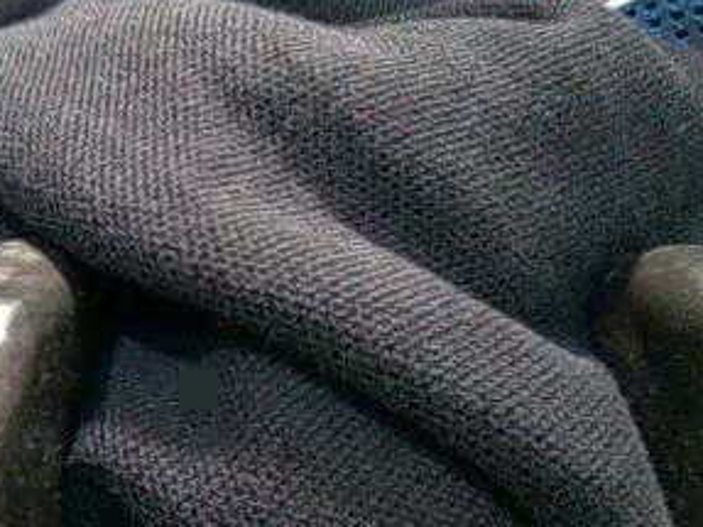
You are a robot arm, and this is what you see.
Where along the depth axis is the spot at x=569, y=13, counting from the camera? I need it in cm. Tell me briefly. It's roughly 11.0 centimeters from the lens.
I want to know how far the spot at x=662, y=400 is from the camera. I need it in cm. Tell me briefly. Its depth is about 9.0 centimeters.
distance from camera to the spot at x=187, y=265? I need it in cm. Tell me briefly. 8.3 centimeters.
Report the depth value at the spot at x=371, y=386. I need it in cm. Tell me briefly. It's 7.9 centimeters away.
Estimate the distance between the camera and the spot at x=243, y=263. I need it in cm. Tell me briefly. Roughly 8.2 centimeters.
